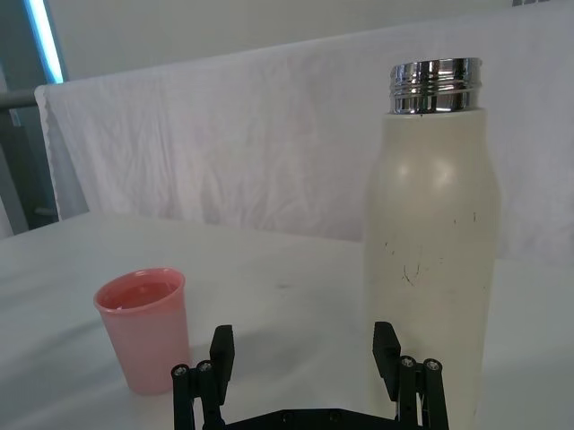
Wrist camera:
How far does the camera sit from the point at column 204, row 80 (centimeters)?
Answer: 66.5 cm
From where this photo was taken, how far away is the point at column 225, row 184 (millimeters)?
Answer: 724 mm
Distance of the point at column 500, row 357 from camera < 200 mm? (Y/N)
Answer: N
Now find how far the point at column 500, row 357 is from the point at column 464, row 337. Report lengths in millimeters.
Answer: 155 mm
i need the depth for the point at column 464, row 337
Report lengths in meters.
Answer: 0.178 m
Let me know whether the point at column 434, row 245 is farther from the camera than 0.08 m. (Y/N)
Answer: Y
